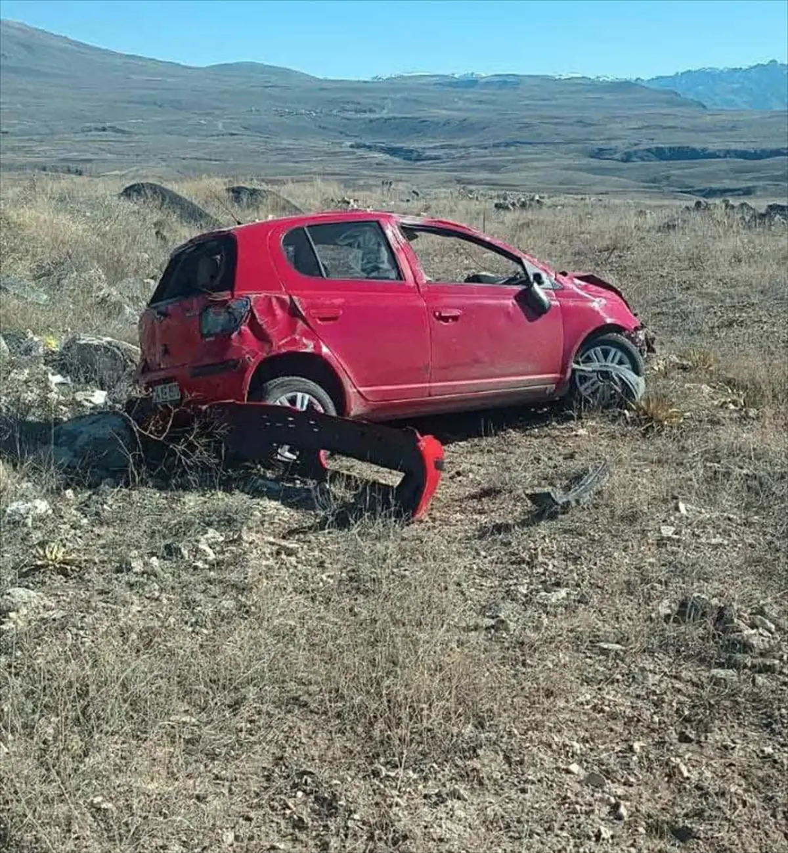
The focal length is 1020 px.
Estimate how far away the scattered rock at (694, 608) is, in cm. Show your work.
Edge pixels: (673, 618), (714, 606)
True size ~ 18.6 cm
Size in the image = sqrt((714 - 673)**2 + (618 - 606)**2) = 43 px
Distance = focal length * true size / size in the image = 1020 * 18.6 / 43 = 441.2 cm
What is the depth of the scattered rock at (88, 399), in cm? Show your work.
Edge pixels: (74, 398), (107, 396)
True size ~ 24.8 cm
Size in the image = sqrt((107 - 74)**2 + (398 - 396)**2) = 33 px
Distance = focal length * true size / size in the image = 1020 * 24.8 / 33 = 766.5 cm
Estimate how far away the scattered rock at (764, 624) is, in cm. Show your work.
Edge pixels: (749, 618), (776, 629)
True size ~ 12.5 cm
Size in the image = sqrt((776 - 749)**2 + (629 - 618)**2) = 29 px
Distance = focal length * true size / size in the image = 1020 * 12.5 / 29 = 439.7 cm
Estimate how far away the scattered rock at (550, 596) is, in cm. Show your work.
Edge pixels: (535, 598), (570, 592)
True size ~ 16.2 cm
Size in the image = sqrt((570 - 535)**2 + (598 - 592)**2) = 36 px
Distance = focal length * true size / size in the image = 1020 * 16.2 / 36 = 459.0 cm
